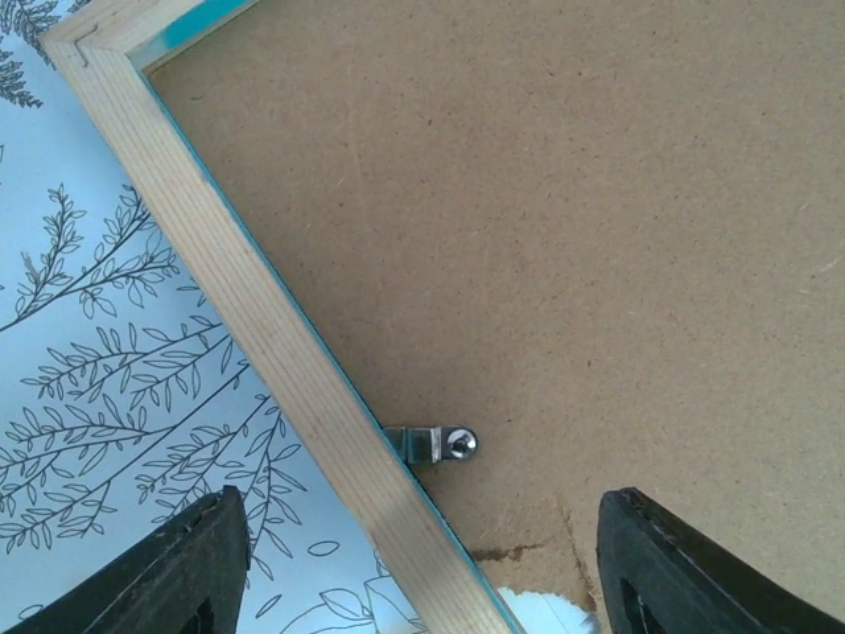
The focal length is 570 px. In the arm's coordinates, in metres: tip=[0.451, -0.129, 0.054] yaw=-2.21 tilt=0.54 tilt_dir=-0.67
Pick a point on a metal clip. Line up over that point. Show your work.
Metal clip: at (428, 445)
Where the gripper would land: (418, 492)
Error right in the image ≈ 0.003 m
Error up in the image ≈ 0.008 m
Image right, in the arm's axes = (cos(yaw), sin(yaw)) = (cos(-2.21), sin(-2.21)) = (-0.597, -0.803)
Image up, in the arm's axes = (-sin(yaw), cos(yaw)) = (0.803, -0.597)
Move = error right × image right + error up × image up = 0.003 × (-0.597, -0.803) + 0.008 × (0.803, -0.597) = (0.005, -0.007) m
Goal = tip + move = (0.451, -0.129) + (0.005, -0.007) = (0.456, -0.136) m
Length of the move = √(0.005² + (-0.007)²) = 0.009 m
Lined up before moving (within 0.02 m)? 0.009 < 0.02, so yes
